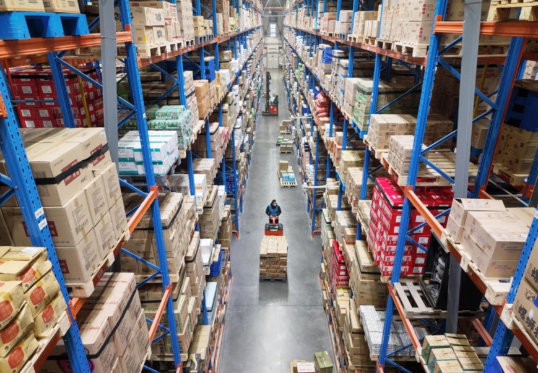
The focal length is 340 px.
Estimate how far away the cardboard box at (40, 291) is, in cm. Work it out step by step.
Edge pixels: (51, 270), (34, 317)
True size ≈ 30.1 cm
Size in the image = √((51 − 34)² + (317 − 270)²) = 50 px
Depth = focal length × true size ÷ size in the image = 340 × 30.1 ÷ 50 = 204.7 cm
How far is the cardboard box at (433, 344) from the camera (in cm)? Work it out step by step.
Edge pixels: (421, 354), (446, 338)
True size ≈ 31.5 cm
Size in the image = √((446 − 421)² + (354 − 338)²) = 30 px
Depth = focal length × true size ÷ size in the image = 340 × 31.5 ÷ 30 = 357.0 cm
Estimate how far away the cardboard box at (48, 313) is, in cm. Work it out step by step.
Edge pixels: (63, 297), (35, 336)
True size ≈ 29.7 cm
Size in the image = √((63 − 35)² + (336 − 297)²) = 48 px
Depth = focal length × true size ÷ size in the image = 340 × 29.7 ÷ 48 = 210.4 cm
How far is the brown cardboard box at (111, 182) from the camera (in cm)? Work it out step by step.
Edge pixels: (112, 162), (110, 207)
True size ≈ 41.4 cm
Size in the image = √((112 − 110)² + (207 − 162)²) = 45 px
Depth = focal length × true size ÷ size in the image = 340 × 41.4 ÷ 45 = 312.8 cm
